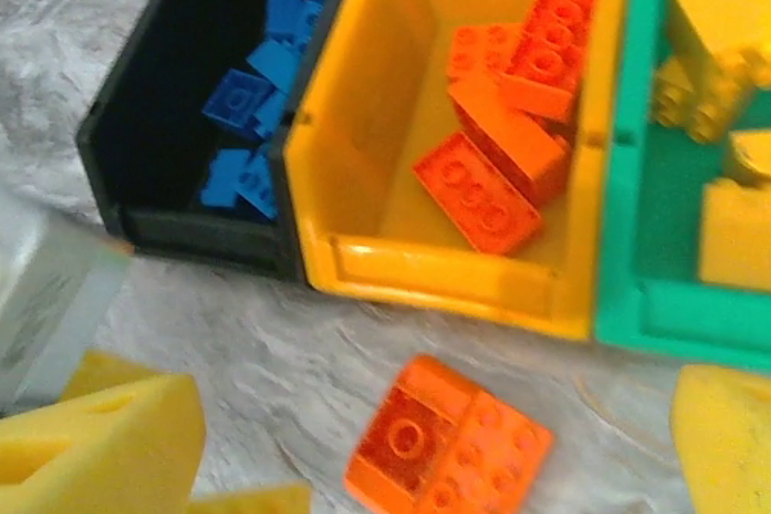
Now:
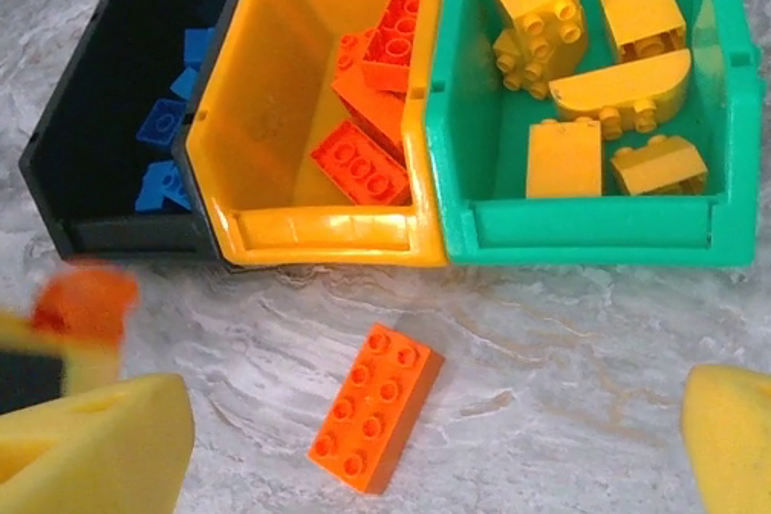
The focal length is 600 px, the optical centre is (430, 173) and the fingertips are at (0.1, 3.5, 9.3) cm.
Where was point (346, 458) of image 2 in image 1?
out of view
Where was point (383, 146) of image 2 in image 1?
[503, 171]
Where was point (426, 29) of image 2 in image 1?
[604, 55]
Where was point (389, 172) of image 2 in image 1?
[510, 204]
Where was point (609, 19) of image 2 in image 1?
out of view
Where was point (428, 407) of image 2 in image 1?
[540, 497]
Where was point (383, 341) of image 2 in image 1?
[493, 416]
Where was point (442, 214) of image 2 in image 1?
[600, 287]
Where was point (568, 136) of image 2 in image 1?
[757, 210]
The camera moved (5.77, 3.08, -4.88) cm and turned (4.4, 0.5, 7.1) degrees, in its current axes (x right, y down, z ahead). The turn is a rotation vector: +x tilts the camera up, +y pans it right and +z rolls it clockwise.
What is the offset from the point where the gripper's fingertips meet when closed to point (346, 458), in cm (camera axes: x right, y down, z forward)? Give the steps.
In image 1: out of view, so can't triangulate
Estimated depth ≈ 24.4 cm
Right of the camera = (x - centre x) × depth / focal length = (346 - 430) × 24.4 / 600 = -3.4 cm
Down from the camera = (y - centre y) × depth / focal length = (458 - 173) × 24.4 / 600 = 11.6 cm
Offset = (right, down, depth) - fingertips = (-3.4, 11.6, 24.4) - (0.1, 3.5, 9.3) = (-3.5, 8.1, 15.1) cm
Between the fingers? no
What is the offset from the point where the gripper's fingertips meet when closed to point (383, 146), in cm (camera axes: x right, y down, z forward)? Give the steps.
In image 1: (503, 171)
Lens distortion: small
With the camera's turn undone = (503, 171) rotated by (-4.4, -0.5, -7.1) degrees = (500, 208)
Disparity in x = 500 - 383 = 117 px
Pixels from centre = 500 - 430 = 70 px
Depth = (focal length × move right - pixels from centre × move ahead) / disparity = (600 × 5.77 - 70 × (-4.88)) / 117 = (3462 - (-341.6)) / 117 = 3803.6 / 117 = 32.5 cm
Right of the camera = (x - centre x) × depth / focal length = (383 - 430) × 32.5 / 600 = -2.5 cm
Down from the camera = (y - centre y) × depth / focal length = (146 - 173) × 32.5 / 600 = -1.5 cm
Offset = (right, down, depth) - fingertips = (-2.5, -1.5, 32.5) - (0.1, 3.5, 9.3) = (-2.6, -5.0, 23.2) cm
Between the fingers? no
